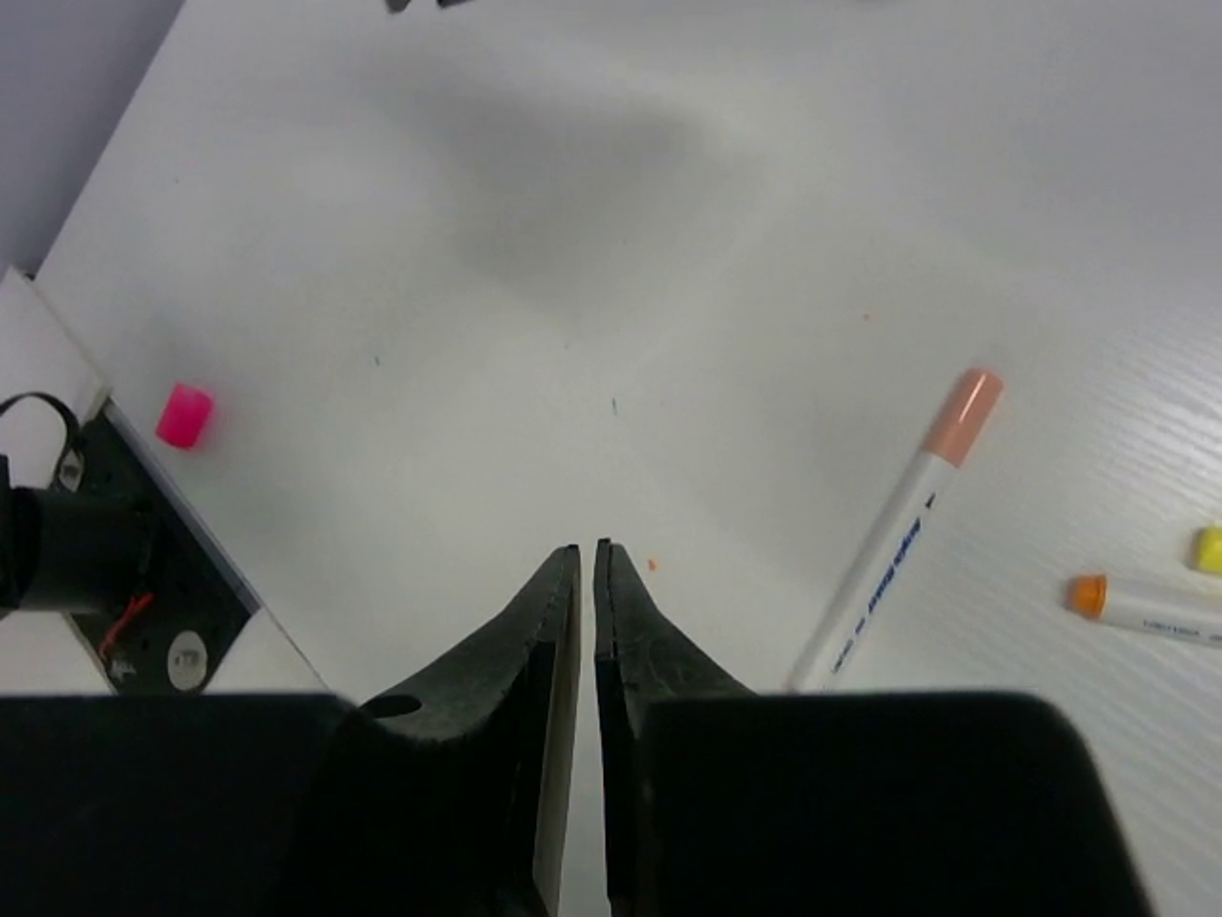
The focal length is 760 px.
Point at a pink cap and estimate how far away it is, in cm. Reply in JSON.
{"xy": [188, 409], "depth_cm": 40.7}
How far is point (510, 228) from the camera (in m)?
0.339
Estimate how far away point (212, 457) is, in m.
0.409
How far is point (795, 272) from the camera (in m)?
0.273
